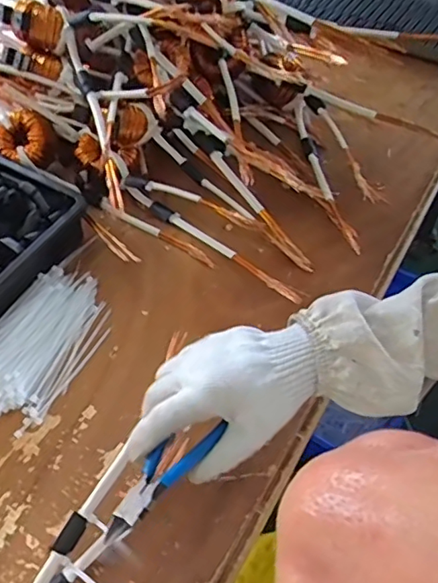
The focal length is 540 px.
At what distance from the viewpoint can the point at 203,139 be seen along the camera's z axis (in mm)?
688

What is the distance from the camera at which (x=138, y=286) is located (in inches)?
24.26

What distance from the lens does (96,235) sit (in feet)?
2.121

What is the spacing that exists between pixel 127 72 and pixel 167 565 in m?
0.558

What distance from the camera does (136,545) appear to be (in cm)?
45.3

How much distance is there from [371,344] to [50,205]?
15.80 inches

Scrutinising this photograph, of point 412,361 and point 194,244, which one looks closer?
point 412,361

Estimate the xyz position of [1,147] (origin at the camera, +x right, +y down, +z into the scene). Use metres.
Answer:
(-0.282, -0.186, 0.691)

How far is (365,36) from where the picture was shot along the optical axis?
2.151 feet

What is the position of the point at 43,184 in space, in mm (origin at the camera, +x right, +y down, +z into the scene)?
(-209, -127, 636)

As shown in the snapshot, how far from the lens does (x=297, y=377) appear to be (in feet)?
1.275

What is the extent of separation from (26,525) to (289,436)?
0.256m

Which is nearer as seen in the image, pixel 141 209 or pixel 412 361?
pixel 412 361

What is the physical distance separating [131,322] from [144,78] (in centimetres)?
30.5

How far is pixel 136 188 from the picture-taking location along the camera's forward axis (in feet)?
2.205

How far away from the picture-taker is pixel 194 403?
373 mm

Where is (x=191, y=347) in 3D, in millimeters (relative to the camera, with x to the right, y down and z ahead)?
(-22, 45, 422)

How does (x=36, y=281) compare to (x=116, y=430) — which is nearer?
(x=116, y=430)

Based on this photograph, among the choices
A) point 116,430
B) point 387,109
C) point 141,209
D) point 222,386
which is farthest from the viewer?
point 387,109

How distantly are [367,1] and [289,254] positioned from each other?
1.835 feet

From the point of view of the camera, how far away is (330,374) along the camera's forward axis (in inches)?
15.29

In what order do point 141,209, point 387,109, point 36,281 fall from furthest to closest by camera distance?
1. point 387,109
2. point 141,209
3. point 36,281

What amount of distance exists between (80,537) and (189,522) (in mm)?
101
